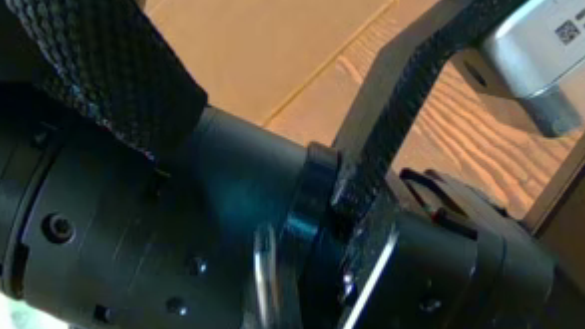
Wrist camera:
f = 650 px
As for point (x=268, y=222) and point (x=176, y=6), the farther away is point (x=176, y=6).
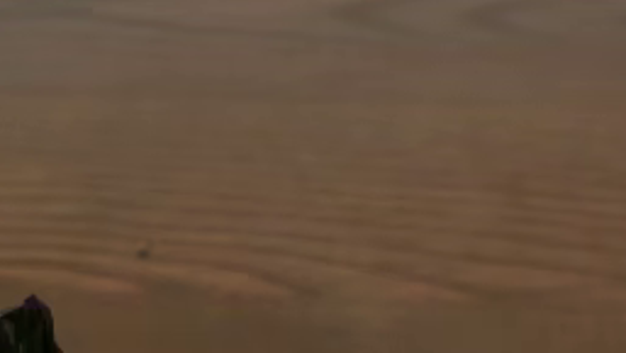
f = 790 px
As for point (x=274, y=23) and point (x=305, y=303), the farther away is point (x=274, y=23).
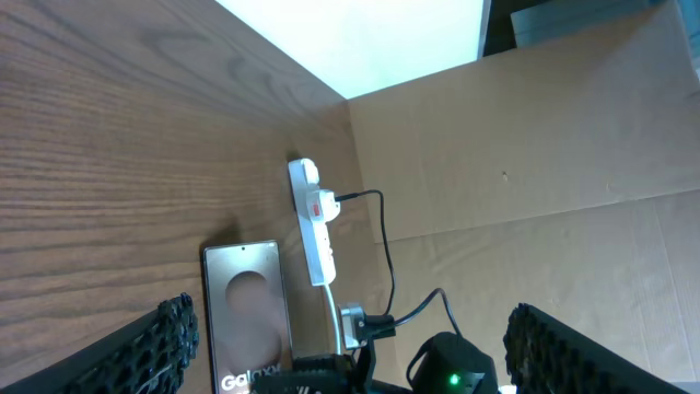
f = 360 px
As for point (x=481, y=196) and point (x=573, y=354), the farther away is point (x=481, y=196).
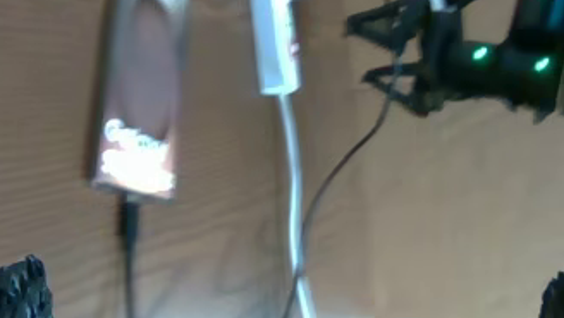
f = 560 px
As for point (x=329, y=122) and point (x=234, y=282), the farther away is point (x=329, y=122).
